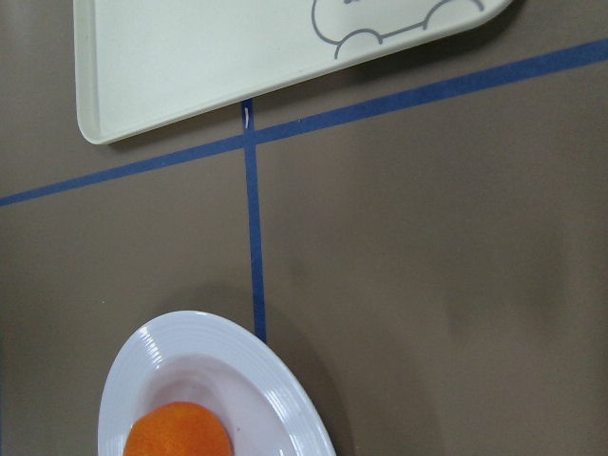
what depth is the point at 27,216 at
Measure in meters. 0.485 m
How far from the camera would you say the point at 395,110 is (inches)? 10.0 in
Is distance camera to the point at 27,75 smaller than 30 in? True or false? True
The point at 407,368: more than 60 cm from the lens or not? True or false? False
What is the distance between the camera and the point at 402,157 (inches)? 9.9 in
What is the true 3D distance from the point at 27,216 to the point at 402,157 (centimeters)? 43.3 cm
